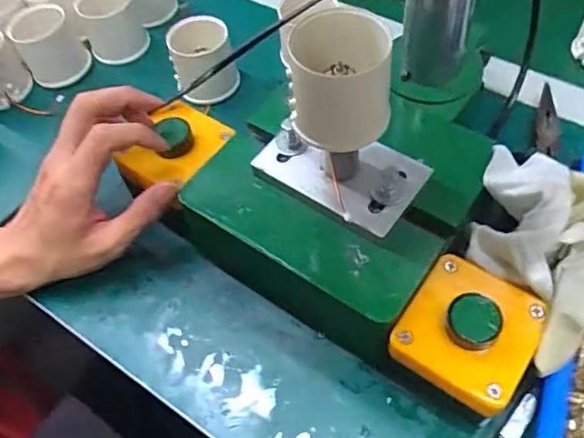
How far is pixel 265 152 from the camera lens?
1.192 ft

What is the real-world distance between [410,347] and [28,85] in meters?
0.418

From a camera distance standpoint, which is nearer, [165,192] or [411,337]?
[411,337]

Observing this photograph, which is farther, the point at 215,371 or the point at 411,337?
the point at 215,371

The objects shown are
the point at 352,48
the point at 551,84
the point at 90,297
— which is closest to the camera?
the point at 352,48

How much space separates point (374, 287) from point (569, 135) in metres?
0.246

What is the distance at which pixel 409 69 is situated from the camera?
0.396 meters

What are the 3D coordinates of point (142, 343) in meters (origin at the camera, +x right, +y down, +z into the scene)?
(-0.100, 0.083, 0.374)

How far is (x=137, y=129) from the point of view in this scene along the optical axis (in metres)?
0.343

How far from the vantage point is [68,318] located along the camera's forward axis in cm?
38.4

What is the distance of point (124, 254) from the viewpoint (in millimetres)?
409

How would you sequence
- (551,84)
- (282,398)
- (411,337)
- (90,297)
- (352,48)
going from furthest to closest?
(551,84)
(90,297)
(282,398)
(411,337)
(352,48)

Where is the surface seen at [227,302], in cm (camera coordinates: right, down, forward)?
(-4.5, 5.8, 38.2)

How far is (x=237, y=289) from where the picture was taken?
387 mm

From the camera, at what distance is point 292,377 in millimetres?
354

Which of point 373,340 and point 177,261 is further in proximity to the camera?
point 177,261

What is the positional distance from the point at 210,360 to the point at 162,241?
0.322ft

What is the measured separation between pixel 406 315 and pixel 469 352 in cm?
3.8

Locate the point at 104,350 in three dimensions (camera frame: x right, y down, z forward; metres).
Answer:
(-0.125, 0.088, 0.372)

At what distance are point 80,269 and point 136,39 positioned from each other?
0.893 ft

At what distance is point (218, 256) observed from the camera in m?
0.389

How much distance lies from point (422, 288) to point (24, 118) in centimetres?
38.9

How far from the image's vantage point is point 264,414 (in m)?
0.341
